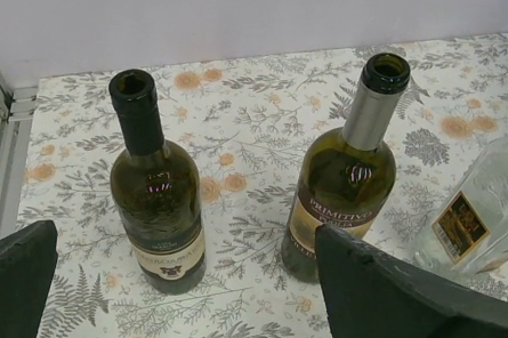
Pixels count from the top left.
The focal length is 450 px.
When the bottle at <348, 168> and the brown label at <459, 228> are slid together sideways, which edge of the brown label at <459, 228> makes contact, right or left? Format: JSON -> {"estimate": "left"}
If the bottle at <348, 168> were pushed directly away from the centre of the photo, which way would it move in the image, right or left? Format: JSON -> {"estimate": "right"}
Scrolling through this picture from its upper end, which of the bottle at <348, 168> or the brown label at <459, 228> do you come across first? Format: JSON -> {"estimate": "the bottle"}
